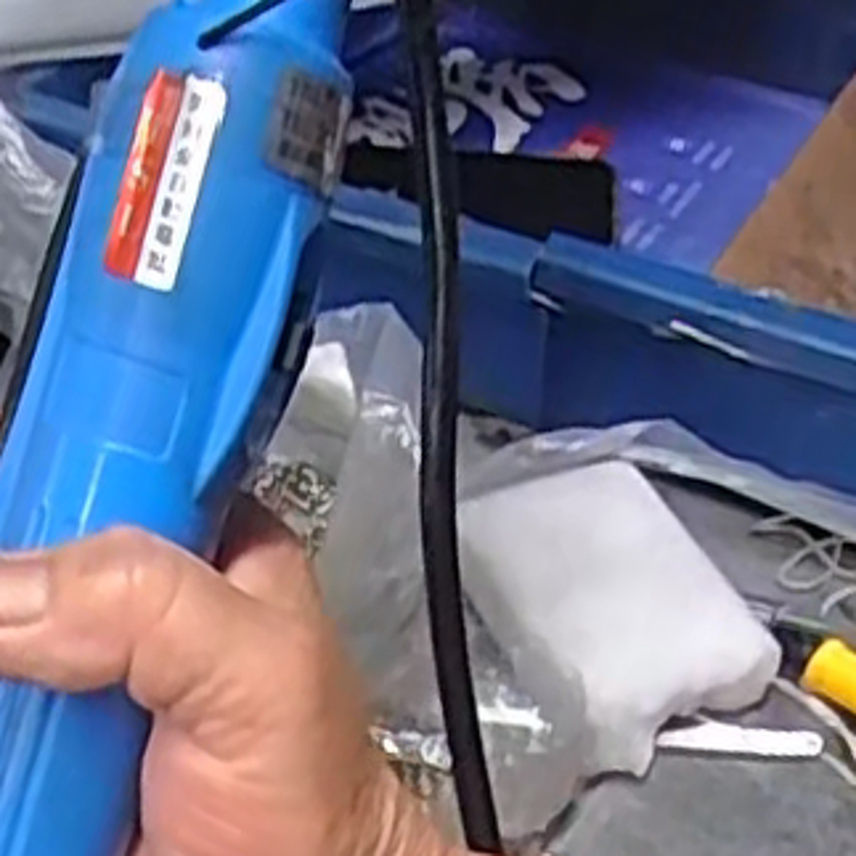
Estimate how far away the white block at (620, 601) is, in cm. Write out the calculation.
Edges: (460, 503), (653, 755)
True size ≈ 8.6 cm
Size in pixels = sqrt((653 - 460)^2 + (755 - 503)^2) = 317 px
Focal length ≈ 1540 px
Distance = focal length * true size / size in pixels = 1540 * 8.6 / 317 = 41.8 cm
